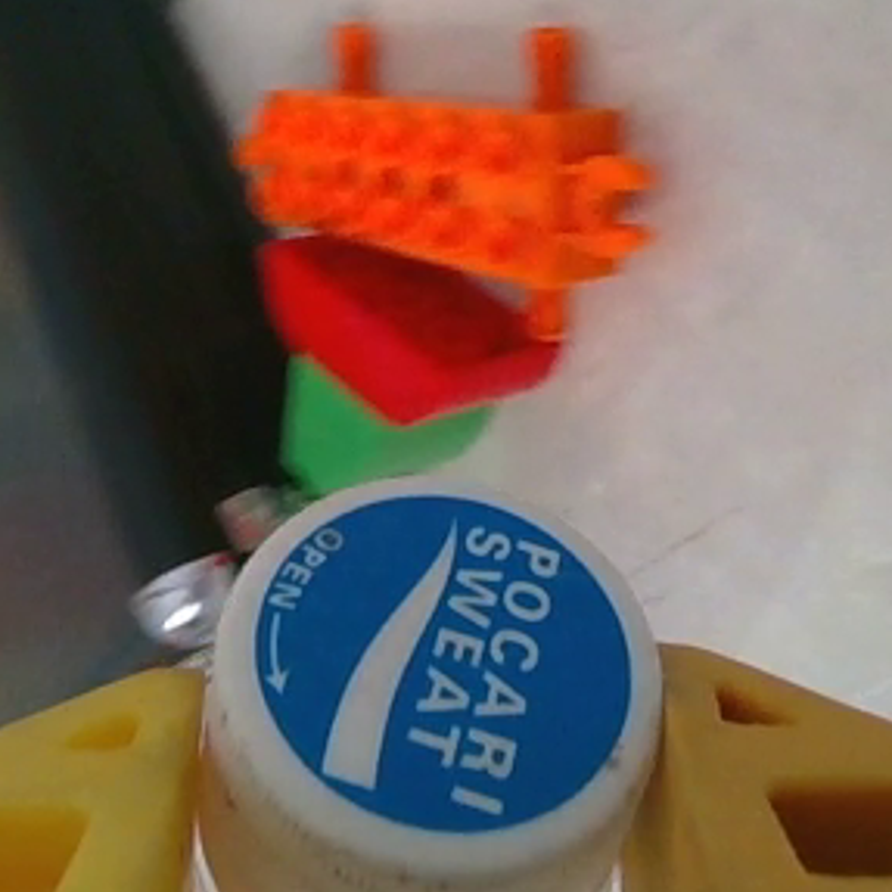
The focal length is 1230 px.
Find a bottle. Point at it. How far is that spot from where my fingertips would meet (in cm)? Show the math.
Where the fingertips would meet: pixel (418, 728), depth ≈ 9.3 cm
Bottle: pixel (436, 675), depth ≈ 8.0 cm
Ahead = object depth - fingertip depth = 8.0 - 9.3 = -1.3 cm
Right of the fingertips ≈ 0.1 cm
Down from the fingertips ≈ -0.8 cm
Total distance = √(ahead² + right² + down²) = √((-1.3)² + 0.1² + (-0.8)²) = 1.5 cm
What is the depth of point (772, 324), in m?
0.20
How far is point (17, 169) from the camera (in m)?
0.30
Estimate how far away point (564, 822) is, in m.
0.07
